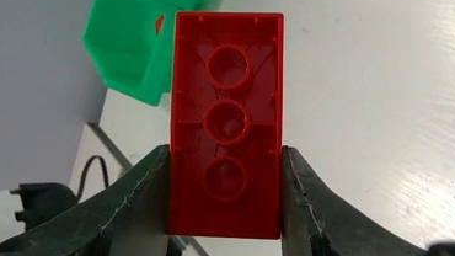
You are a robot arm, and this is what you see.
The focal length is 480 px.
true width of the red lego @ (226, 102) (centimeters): 3.1
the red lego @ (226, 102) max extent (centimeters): 6.4
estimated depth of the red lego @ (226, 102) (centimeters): 13.6
